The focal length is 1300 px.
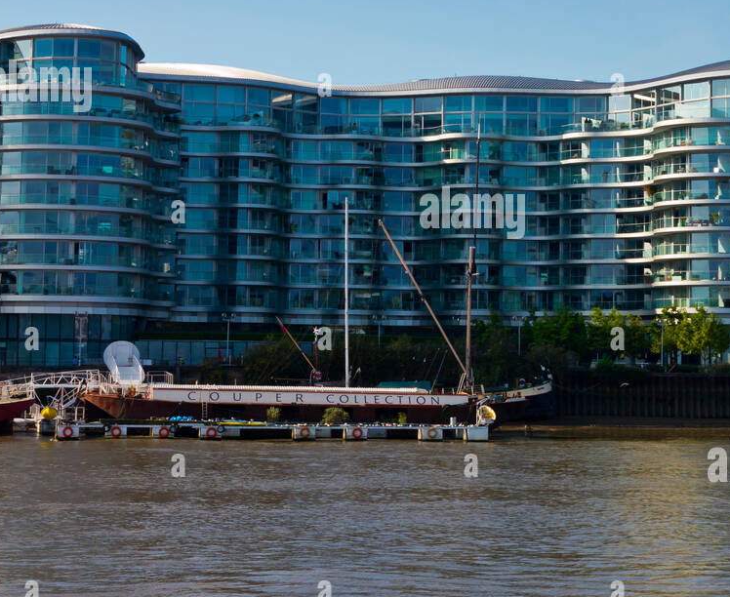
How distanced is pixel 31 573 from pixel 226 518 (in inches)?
483

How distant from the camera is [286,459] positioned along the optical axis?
236 feet

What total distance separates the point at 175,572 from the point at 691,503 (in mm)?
23824

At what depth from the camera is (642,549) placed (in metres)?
38.4

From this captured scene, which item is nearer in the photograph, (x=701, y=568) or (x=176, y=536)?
(x=701, y=568)

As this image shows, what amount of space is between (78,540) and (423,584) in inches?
507

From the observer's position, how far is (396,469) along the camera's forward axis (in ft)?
216

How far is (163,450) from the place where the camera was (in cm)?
7831

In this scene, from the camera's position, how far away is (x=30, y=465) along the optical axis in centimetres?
6545

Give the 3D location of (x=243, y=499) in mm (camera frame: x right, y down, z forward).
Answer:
(-4749, 7936, 51965)

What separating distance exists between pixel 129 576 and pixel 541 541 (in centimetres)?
1305

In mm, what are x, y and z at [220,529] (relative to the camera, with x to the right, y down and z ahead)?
(-4718, 7567, 43355)

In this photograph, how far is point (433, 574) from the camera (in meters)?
34.0

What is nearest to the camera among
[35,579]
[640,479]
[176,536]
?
[35,579]

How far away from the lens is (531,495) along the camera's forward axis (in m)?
53.3

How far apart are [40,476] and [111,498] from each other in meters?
9.47

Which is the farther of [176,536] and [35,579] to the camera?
[176,536]

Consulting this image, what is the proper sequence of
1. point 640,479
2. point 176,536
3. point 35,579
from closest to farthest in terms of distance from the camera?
point 35,579, point 176,536, point 640,479

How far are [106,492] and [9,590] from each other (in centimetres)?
2261

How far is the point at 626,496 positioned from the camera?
173ft

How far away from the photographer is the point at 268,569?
1386 inches

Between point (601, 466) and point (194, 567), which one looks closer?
point (194, 567)

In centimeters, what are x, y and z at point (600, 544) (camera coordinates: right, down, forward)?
(722, 756, 3954)
